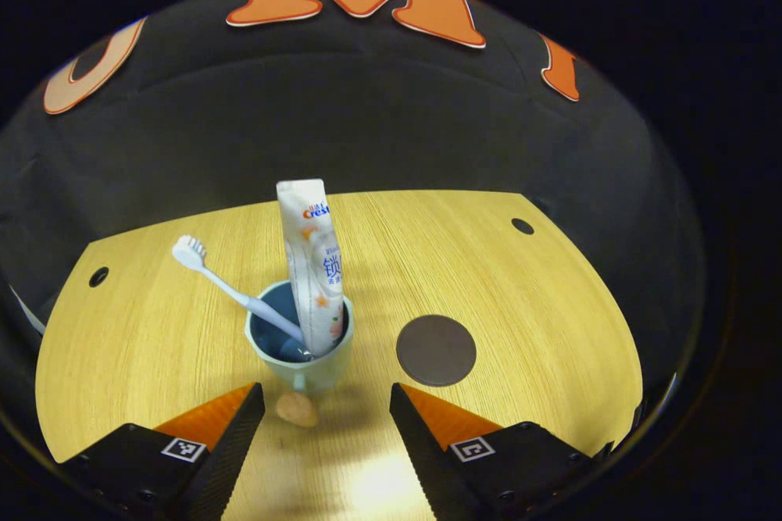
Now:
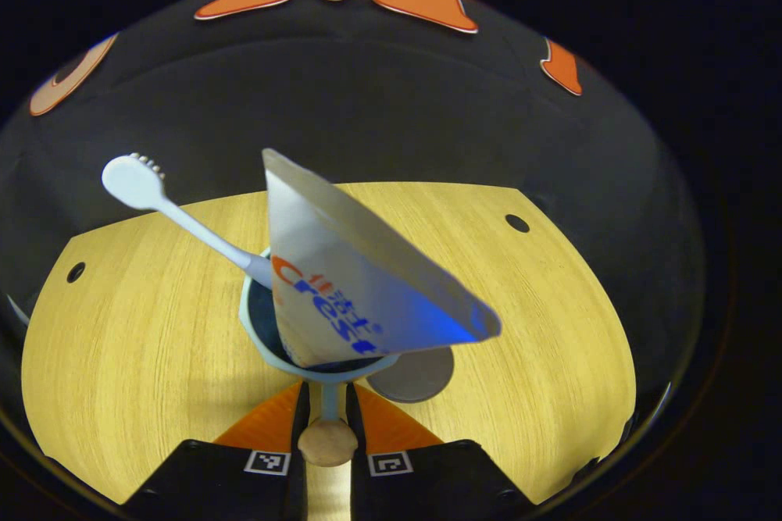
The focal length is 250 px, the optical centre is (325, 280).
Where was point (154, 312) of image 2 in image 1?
[184, 311]
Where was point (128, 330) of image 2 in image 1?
[161, 326]
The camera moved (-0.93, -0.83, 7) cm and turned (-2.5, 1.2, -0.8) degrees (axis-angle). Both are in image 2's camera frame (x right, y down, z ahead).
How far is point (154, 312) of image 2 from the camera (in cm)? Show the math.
In image 1: (184, 311)
Lens distortion: too large to triangulate
Depth by eye ~ 23.3 cm
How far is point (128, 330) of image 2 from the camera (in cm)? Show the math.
In image 1: (161, 326)
Lens distortion: too large to triangulate
Depth by eye ~ 21.6 cm
